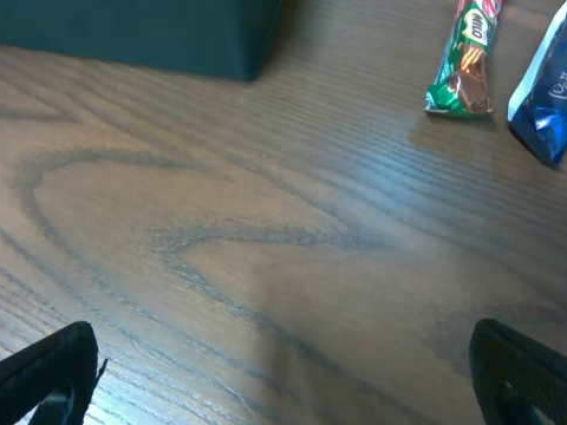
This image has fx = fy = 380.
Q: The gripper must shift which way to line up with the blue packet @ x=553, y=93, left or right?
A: For the blue packet @ x=553, y=93, it's right.
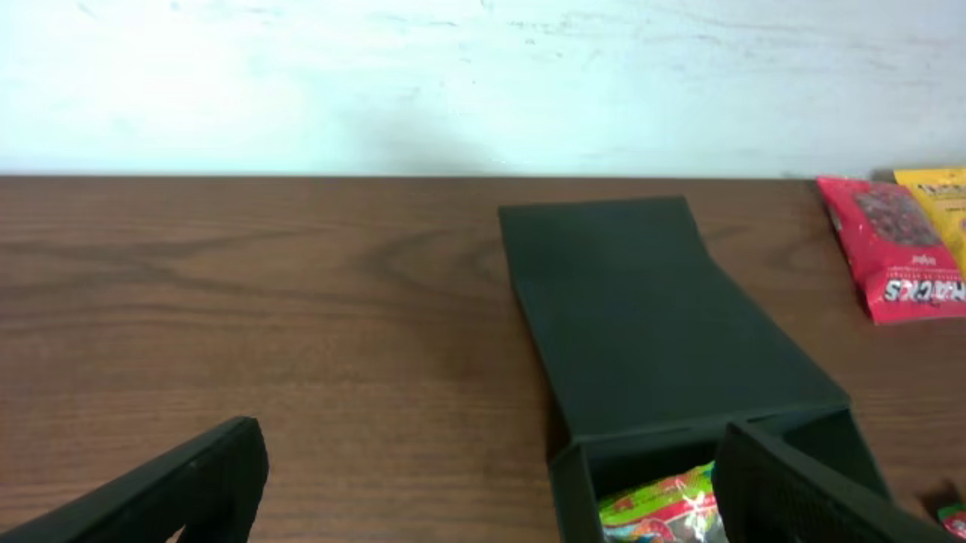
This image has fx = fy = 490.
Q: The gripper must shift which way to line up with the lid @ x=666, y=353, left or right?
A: For the lid @ x=666, y=353, it's right.
